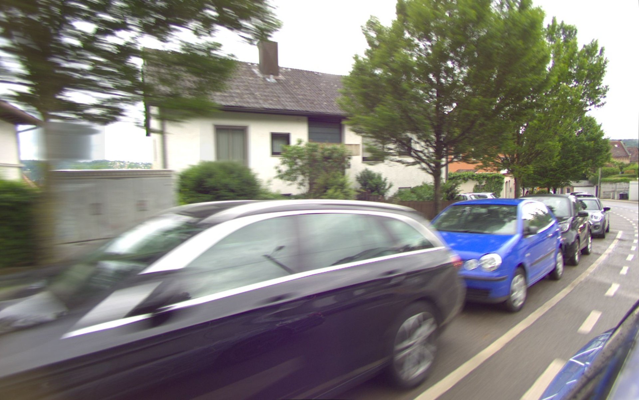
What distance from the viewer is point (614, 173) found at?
209ft

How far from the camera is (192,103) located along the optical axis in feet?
13.5

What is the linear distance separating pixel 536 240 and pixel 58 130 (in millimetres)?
6241

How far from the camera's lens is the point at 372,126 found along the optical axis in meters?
7.62

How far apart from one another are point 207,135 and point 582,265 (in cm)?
1250

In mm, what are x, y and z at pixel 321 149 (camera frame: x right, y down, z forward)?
(221, -1573, 11649)

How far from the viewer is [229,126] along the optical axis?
13703mm

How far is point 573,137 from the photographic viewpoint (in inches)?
1162

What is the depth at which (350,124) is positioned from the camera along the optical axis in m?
8.98

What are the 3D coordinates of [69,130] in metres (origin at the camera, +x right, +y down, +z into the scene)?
(-3.19, -0.82, 4.29)

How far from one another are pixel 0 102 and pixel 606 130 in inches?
1605

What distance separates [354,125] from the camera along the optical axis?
9.33 meters

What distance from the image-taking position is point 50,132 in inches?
134

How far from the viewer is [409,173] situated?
60.5 ft

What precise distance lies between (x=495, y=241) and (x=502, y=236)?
0.73 ft

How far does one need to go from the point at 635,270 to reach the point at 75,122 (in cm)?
1015

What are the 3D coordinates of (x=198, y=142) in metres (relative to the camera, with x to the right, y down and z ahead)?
(-4.66, -2.07, 13.22)

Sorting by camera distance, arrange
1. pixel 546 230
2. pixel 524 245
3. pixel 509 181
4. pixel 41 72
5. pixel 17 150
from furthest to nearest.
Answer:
pixel 509 181
pixel 17 150
pixel 546 230
pixel 524 245
pixel 41 72

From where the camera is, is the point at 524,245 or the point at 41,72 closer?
the point at 41,72

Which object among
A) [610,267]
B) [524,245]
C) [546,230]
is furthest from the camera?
[610,267]

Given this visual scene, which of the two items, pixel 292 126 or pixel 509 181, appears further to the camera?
pixel 509 181

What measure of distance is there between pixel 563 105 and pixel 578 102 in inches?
17.6

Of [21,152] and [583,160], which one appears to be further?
[583,160]
